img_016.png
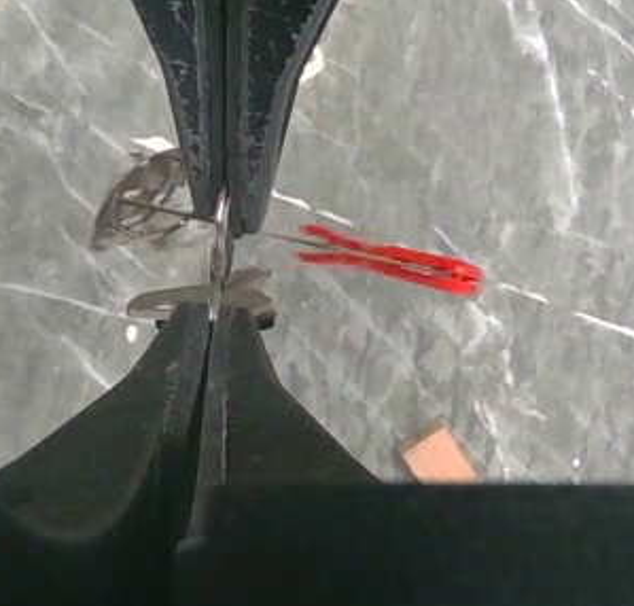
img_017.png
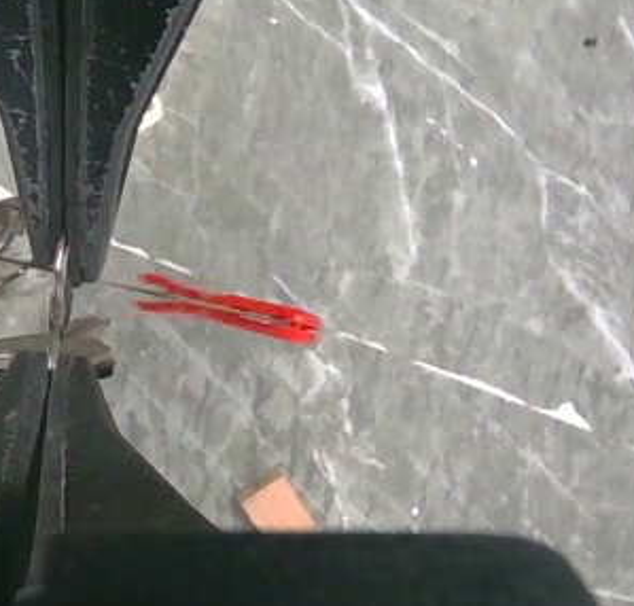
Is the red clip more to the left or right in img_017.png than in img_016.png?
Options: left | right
left
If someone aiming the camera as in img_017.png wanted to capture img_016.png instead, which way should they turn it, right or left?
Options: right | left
left
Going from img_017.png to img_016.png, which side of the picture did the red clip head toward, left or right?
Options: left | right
right
